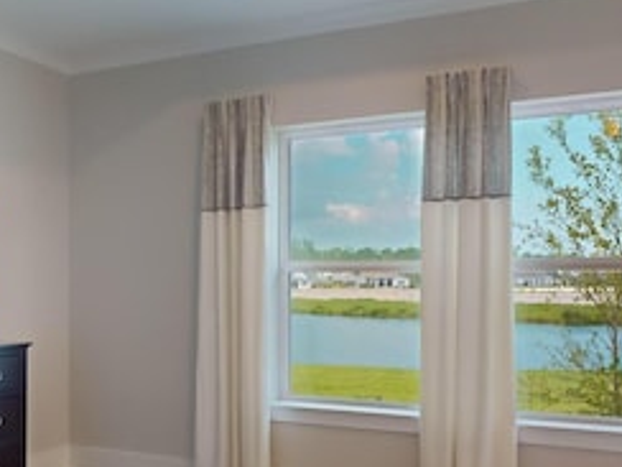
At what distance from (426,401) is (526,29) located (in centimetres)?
191

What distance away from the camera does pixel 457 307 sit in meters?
3.48

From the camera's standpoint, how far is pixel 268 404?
12.8ft

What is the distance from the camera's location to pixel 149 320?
4.31 m

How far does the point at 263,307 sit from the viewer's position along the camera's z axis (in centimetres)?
389

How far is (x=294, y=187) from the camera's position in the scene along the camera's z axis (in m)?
4.15

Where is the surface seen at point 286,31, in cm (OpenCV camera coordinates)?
(-14, -112, 399)

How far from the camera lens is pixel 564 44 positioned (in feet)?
11.2

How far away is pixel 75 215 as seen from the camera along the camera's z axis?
4.59 m

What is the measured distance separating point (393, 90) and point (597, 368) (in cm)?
176

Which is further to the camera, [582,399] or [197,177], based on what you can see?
[197,177]

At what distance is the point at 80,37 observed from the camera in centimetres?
421

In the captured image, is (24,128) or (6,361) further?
(24,128)

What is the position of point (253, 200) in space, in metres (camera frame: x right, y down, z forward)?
(-0.33, -0.18, 3.94)

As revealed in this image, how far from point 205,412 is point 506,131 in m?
2.26

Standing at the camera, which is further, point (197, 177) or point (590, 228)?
point (197, 177)

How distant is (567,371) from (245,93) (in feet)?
7.68

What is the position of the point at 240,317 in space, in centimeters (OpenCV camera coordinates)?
(-40, 49, 393)

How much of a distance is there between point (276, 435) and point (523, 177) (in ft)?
6.44

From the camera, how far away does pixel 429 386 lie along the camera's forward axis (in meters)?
3.50

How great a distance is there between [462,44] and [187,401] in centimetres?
256
